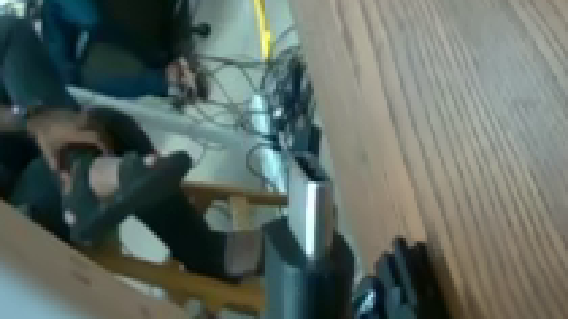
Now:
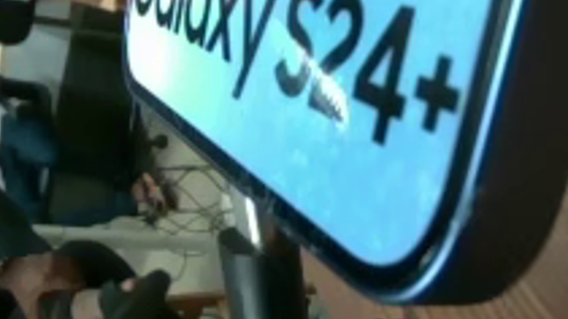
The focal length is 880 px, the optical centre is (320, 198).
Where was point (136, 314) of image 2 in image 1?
[151, 191]
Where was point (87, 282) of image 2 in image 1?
[112, 148]
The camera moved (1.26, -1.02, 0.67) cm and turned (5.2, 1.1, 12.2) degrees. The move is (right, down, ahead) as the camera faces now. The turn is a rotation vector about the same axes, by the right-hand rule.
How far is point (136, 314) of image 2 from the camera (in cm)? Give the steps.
In image 1: (151, 191)
Lens distortion: small
Corrected for the turn = (151, 191) rotated by (-5.2, -1.1, -12.2) degrees = (143, 309)
Disparity in x = 143 - 136 = 7 px, too small to triangulate
Depth: about 155.2 cm
